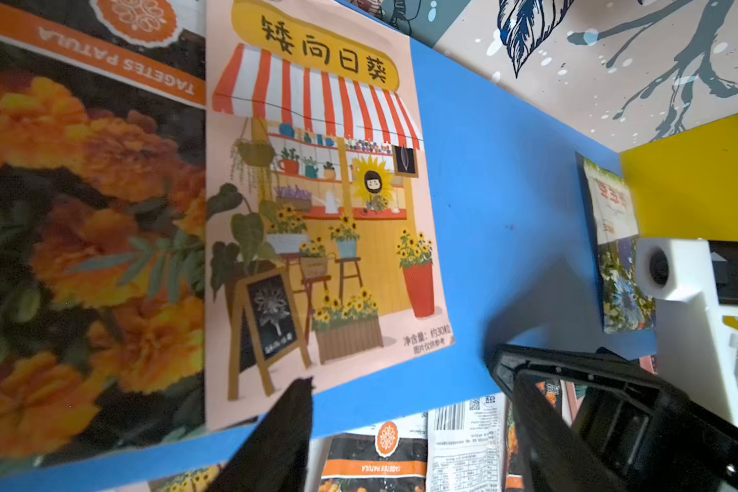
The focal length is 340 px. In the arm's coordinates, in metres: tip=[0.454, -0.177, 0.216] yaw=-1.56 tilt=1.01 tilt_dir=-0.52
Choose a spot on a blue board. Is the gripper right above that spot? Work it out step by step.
Blue board: pixel (501, 154)
Going straight down, the gripper lands at: (327, 372)
Gap right in the picture ≈ 0.123 m
Gap up in the picture ≈ 0.126 m
Picture right, in the arm's axes = (cos(yaw), sin(yaw)) = (cos(-1.56), sin(-1.56)) = (0.011, -1.000)
Picture up, in the arm's axes = (-sin(yaw), cos(yaw)) = (1.000, 0.011)
Move = gap right * picture right + gap up * picture up = 0.123 * (0.011, -1.000) + 0.126 * (1.000, 0.011) = (0.127, -0.122) m
Target = tip + move = (0.454, -0.177) + (0.127, -0.122) = (0.581, -0.299) m
Length of the move = sqrt(0.127^2 + (-0.122)^2) = 0.176 m
Lined up (within 0.02 m)? 0.176 >= 0.02, so no
